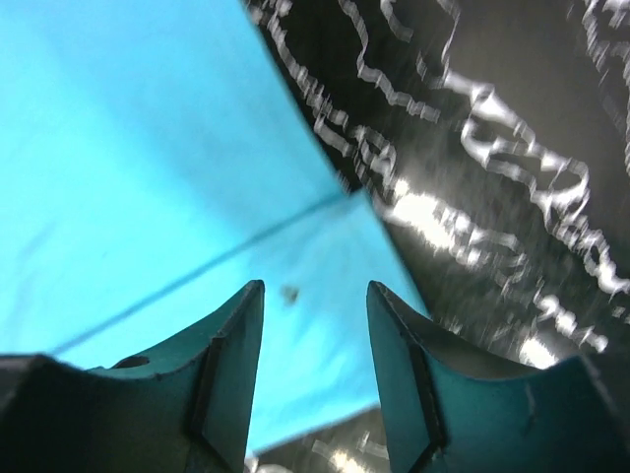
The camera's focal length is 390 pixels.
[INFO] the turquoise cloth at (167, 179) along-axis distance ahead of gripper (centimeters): 8
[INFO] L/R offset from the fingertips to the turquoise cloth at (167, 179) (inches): 3 left
